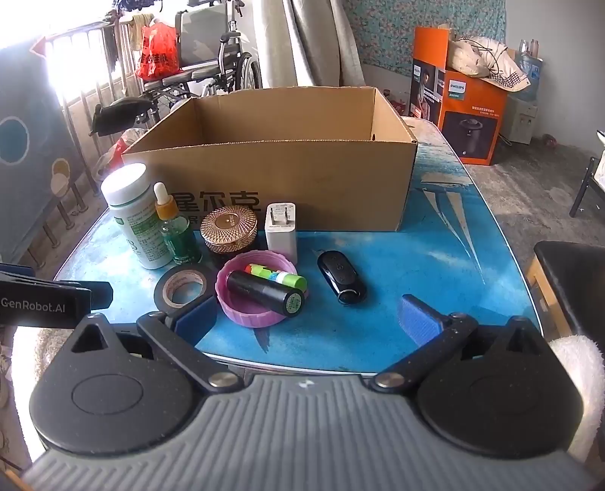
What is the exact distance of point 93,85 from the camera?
4.007ft

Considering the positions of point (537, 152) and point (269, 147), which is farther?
point (537, 152)

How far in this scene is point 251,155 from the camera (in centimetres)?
25.9

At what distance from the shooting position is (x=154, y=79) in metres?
1.181

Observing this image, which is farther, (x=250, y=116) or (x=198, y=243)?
(x=250, y=116)

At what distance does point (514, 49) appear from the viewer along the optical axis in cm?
138.8

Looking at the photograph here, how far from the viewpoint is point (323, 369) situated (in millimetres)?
205

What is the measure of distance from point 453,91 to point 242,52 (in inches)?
49.01

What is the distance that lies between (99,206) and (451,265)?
1.634 metres

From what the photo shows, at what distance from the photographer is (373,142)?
0.804 feet

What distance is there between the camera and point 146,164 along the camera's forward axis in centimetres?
26.6

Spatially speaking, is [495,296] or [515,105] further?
[515,105]

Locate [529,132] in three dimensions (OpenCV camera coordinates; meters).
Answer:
(1.801, -0.808, 1.658)

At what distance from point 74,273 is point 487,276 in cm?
50.7

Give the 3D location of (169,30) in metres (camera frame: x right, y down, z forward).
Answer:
(-0.747, -1.100, 1.117)

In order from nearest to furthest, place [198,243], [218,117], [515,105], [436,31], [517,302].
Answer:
[517,302], [198,243], [218,117], [436,31], [515,105]

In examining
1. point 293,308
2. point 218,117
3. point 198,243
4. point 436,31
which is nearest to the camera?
point 293,308

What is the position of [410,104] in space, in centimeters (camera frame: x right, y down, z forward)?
(65.9, -81.3, 159.3)

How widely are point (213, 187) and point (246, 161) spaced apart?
0.052m

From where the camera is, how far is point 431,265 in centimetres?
28.2

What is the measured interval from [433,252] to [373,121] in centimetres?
25.1

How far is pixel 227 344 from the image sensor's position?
22.3cm

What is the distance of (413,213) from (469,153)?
135.4 centimetres
